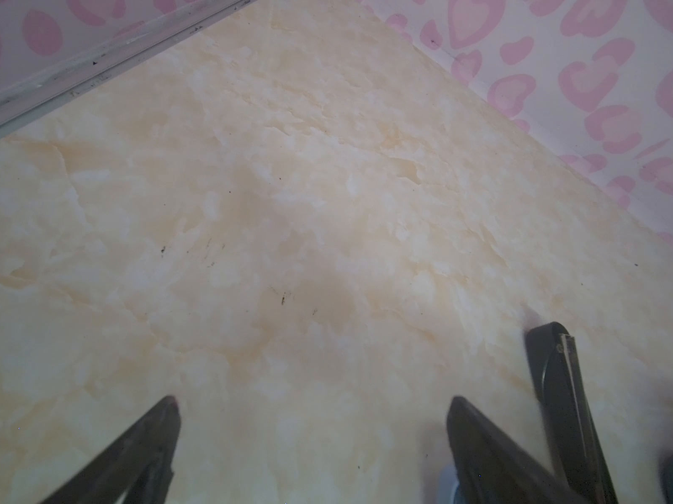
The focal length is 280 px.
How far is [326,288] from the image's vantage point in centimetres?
23.5

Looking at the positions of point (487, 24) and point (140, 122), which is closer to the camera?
point (140, 122)

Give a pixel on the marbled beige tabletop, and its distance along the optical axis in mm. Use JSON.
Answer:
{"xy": [266, 196], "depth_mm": 246}

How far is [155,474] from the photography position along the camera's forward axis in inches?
3.04

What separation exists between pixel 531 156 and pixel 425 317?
320 millimetres

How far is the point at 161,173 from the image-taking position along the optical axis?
0.713 feet

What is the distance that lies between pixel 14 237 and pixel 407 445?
30.1cm

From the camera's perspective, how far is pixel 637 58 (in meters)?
0.38

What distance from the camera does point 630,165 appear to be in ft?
1.51

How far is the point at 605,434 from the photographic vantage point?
0.29m

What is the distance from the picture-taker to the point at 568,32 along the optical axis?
392 mm

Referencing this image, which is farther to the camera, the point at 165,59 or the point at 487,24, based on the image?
the point at 487,24

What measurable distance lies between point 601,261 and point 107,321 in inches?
20.96

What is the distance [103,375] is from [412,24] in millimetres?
562

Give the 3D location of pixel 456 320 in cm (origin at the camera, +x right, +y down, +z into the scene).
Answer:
(10.8, 5.9, 27.3)

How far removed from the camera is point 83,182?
0.19m

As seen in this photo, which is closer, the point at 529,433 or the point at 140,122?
the point at 140,122

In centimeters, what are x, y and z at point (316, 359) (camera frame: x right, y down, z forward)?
(-1.7, 7.5, 21.0)
